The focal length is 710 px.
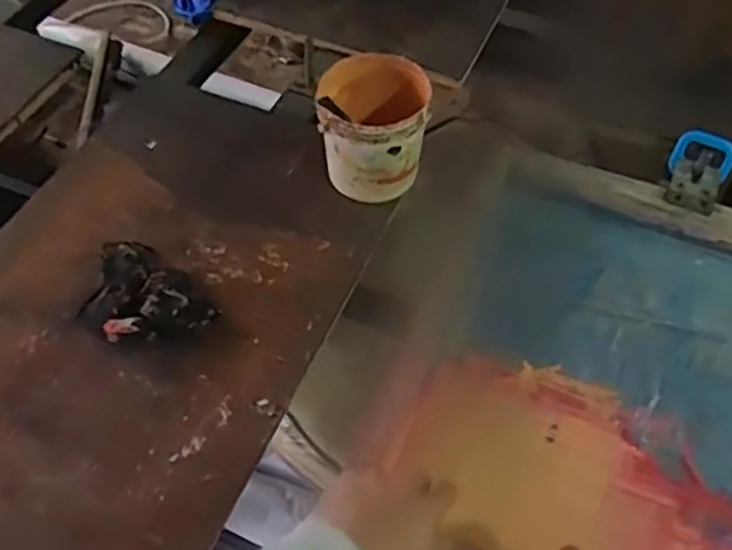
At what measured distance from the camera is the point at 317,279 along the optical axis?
77.9 cm

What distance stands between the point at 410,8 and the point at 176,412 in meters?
0.769

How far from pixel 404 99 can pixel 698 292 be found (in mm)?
408

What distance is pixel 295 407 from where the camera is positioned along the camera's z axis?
3.984ft

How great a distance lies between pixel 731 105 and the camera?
101.8cm

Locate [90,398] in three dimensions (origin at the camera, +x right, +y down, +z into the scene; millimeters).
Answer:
(-271, 121, 694)

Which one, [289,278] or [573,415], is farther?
[289,278]

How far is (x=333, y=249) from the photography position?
80.5 centimetres

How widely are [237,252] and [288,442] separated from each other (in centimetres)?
53.5

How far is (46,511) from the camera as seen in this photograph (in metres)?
0.628

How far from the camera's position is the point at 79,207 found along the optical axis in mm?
820

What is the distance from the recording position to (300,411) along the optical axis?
121.4cm

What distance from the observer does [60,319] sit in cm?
73.8

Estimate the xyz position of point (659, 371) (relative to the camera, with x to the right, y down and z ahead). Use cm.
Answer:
(29.8, 9.9, 71.9)

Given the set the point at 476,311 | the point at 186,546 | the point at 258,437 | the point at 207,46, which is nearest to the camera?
the point at 186,546

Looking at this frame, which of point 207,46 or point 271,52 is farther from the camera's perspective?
point 271,52

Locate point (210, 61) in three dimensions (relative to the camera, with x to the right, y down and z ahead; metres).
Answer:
(-0.257, -0.353, 1.169)

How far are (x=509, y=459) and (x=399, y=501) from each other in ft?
0.616

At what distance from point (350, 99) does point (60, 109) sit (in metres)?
1.853

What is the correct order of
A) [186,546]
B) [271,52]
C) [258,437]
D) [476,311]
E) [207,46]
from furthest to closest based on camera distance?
[271,52]
[207,46]
[476,311]
[258,437]
[186,546]

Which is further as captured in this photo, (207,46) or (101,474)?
(207,46)

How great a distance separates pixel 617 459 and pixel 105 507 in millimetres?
469

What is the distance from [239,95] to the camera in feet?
4.174
